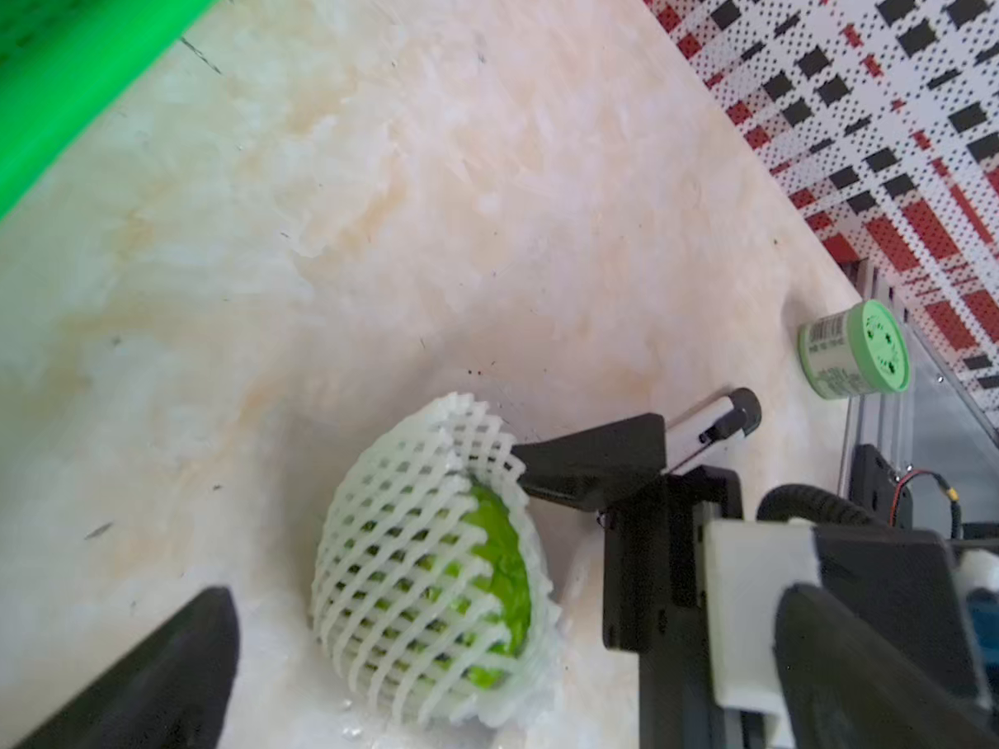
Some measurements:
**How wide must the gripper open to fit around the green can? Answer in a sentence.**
For the green can, the width is 3.2 inches.

